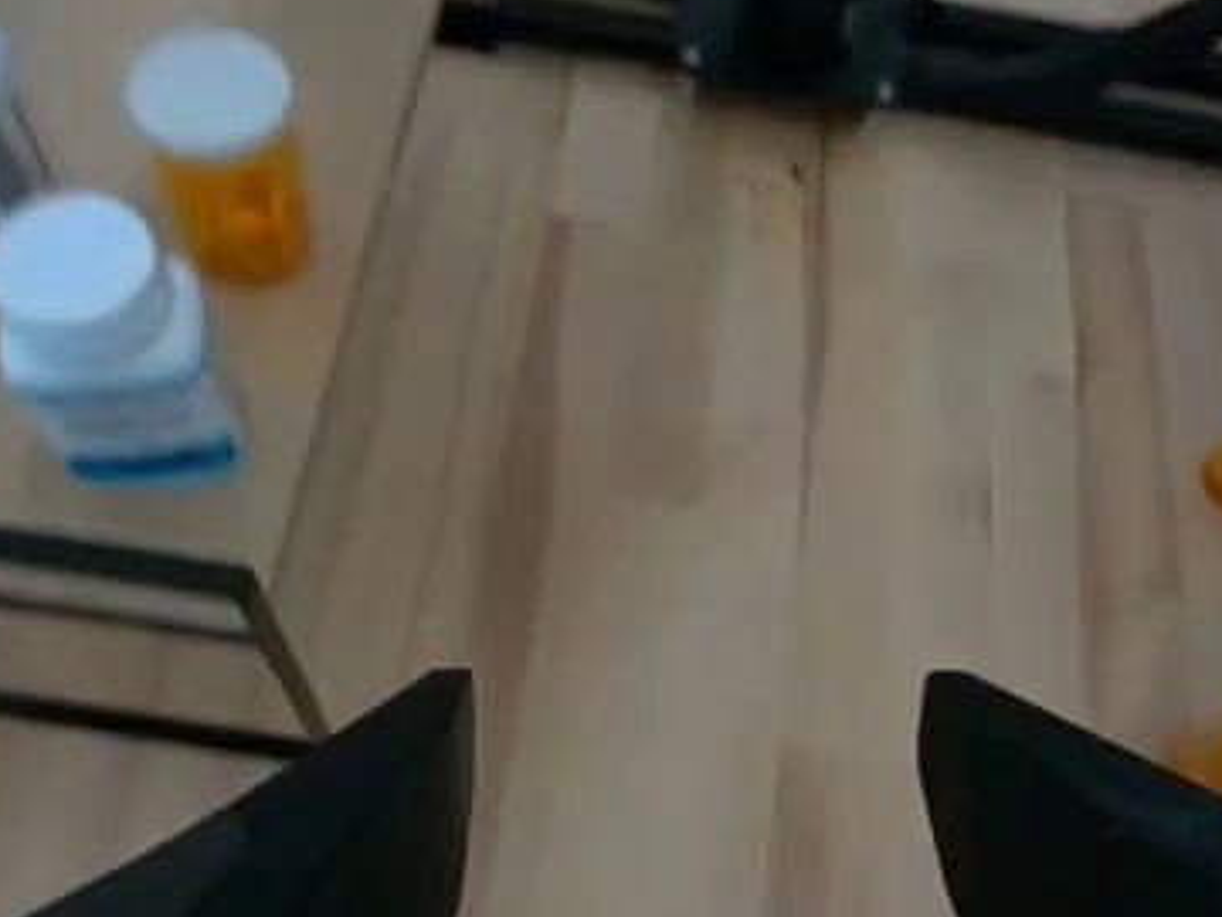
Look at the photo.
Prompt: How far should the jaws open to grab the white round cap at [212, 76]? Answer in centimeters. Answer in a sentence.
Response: To grasp the white round cap at [212, 76], the gripper must open about 4.4 cm.

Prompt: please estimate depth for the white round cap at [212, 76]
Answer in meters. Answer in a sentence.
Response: Seen from the camera, the white round cap at [212, 76] lies at a depth of 0.305 m.

